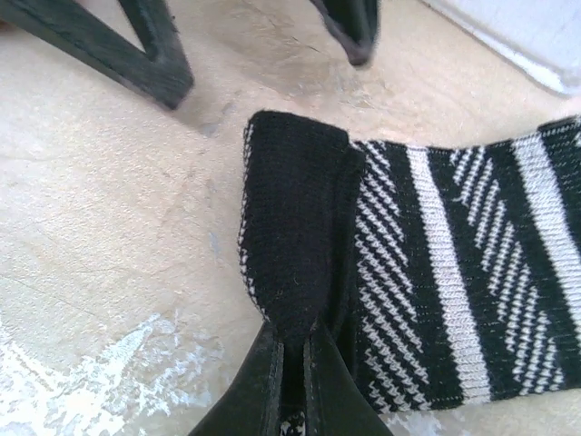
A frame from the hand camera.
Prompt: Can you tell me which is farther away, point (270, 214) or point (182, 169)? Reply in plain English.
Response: That would be point (182, 169).

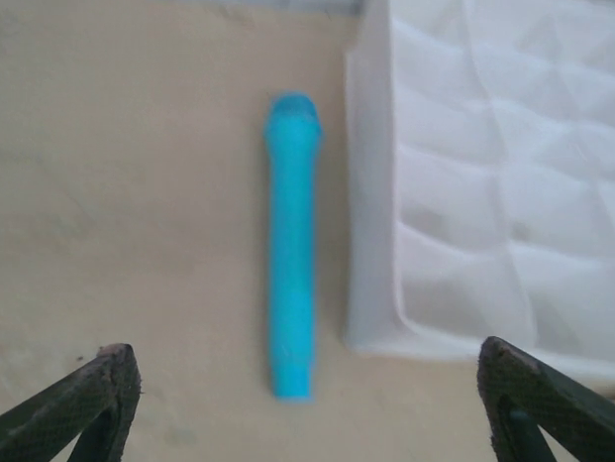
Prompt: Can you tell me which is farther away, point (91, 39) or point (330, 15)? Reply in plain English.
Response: That would be point (330, 15).

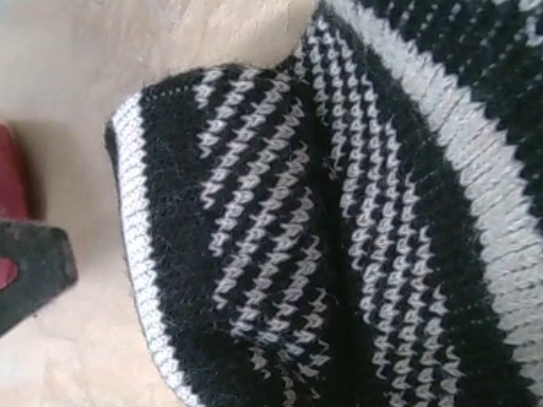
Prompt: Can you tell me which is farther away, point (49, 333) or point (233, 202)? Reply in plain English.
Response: That would be point (49, 333).

